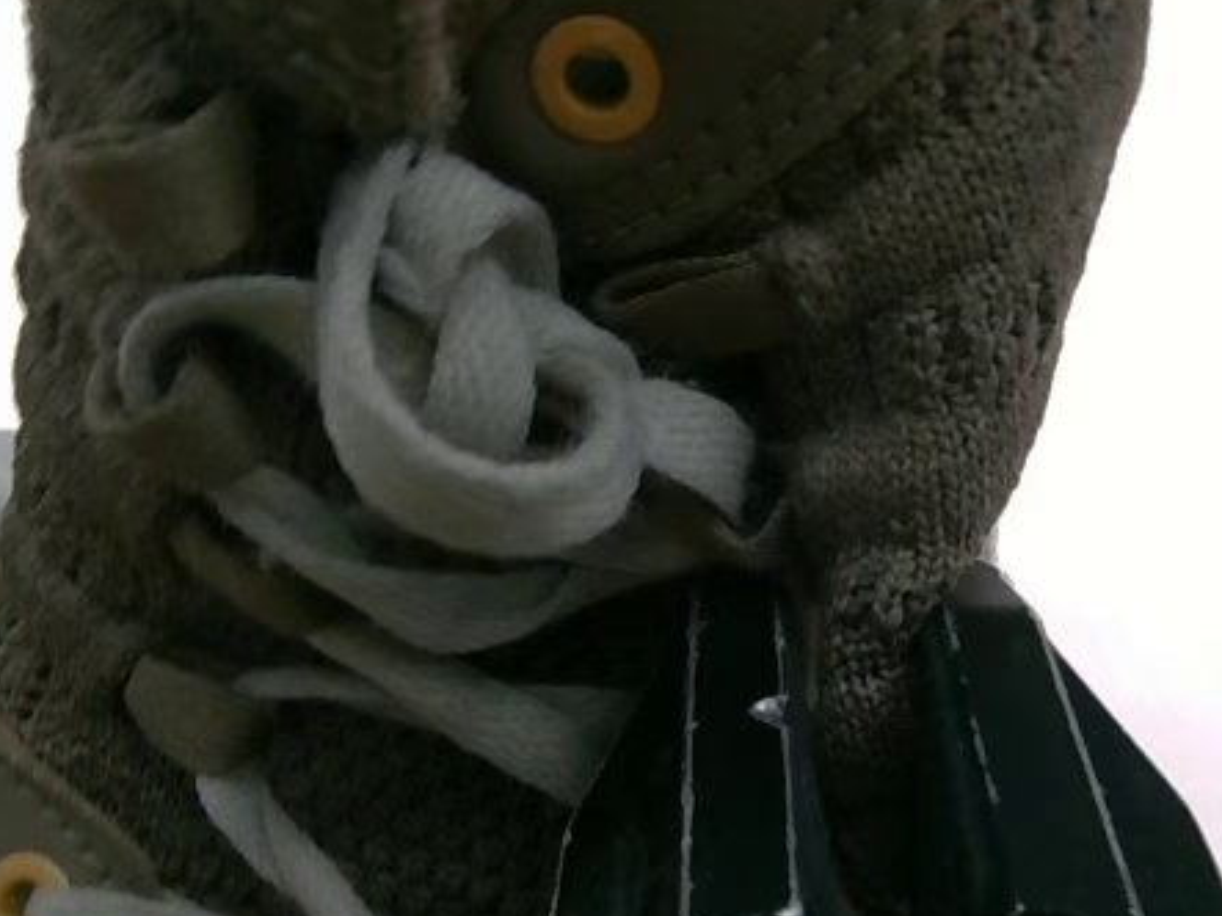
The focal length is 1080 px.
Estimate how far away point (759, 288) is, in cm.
7.3
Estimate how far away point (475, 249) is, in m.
0.067
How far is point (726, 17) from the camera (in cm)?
6.5
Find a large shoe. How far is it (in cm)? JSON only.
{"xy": [409, 95], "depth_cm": 6.5}
